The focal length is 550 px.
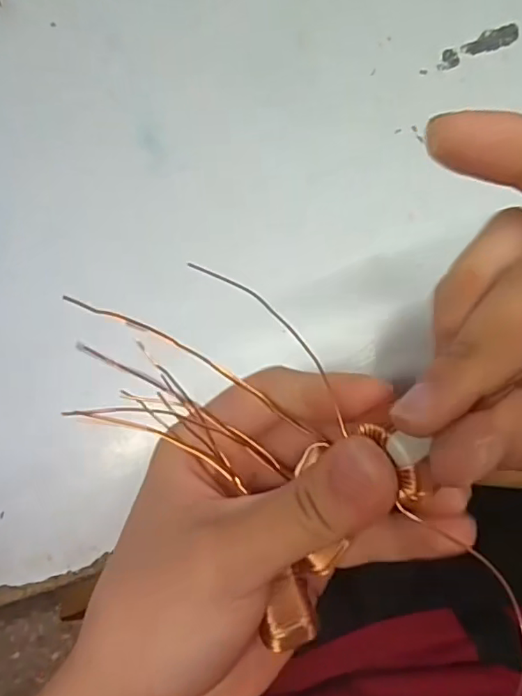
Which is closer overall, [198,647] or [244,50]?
[198,647]

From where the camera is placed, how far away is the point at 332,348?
0.209m

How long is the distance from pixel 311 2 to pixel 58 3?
4.30 inches

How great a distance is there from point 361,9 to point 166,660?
0.246 meters

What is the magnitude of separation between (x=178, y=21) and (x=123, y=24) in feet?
0.078

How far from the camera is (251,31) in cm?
23.4

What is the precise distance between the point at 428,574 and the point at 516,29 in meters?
0.255

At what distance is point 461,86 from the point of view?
0.223 metres

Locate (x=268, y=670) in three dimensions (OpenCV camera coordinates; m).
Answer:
(0.002, 0.098, 0.165)

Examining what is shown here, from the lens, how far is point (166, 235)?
229 mm

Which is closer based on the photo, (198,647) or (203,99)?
(198,647)

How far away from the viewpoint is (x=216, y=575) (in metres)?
0.138

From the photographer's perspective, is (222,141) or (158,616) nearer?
(158,616)

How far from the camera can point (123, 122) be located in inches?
9.29

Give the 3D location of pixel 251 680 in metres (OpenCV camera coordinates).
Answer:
(-0.003, 0.100, 0.162)

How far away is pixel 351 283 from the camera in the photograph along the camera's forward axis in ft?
0.719

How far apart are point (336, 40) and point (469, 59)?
53 mm

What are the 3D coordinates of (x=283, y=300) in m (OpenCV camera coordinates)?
(0.009, -0.018, 0.217)

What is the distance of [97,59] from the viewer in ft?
0.786

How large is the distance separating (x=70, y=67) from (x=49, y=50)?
0.012m

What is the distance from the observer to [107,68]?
0.239 meters
